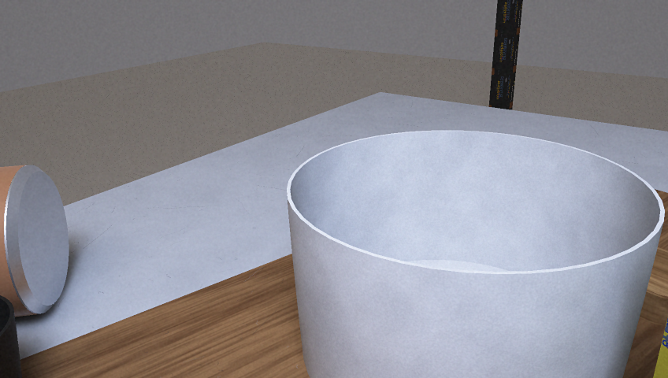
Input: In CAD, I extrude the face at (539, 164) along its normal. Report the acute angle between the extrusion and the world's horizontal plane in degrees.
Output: 1 deg.
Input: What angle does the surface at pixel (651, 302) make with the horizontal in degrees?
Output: 90 deg.
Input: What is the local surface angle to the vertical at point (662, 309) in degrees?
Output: 0 deg.
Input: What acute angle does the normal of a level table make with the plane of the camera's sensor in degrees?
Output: 23 deg.
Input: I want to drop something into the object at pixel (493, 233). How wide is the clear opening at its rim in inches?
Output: 6 in.
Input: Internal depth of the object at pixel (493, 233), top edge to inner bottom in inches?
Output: 3 in.
